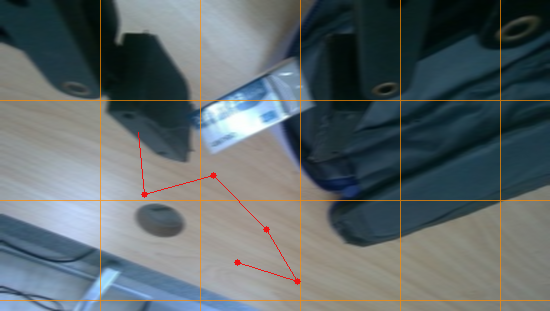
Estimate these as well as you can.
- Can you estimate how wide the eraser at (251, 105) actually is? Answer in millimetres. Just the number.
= 15
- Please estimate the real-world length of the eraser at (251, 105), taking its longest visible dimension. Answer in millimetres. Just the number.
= 39
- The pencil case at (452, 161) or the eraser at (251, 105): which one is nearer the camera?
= eraser
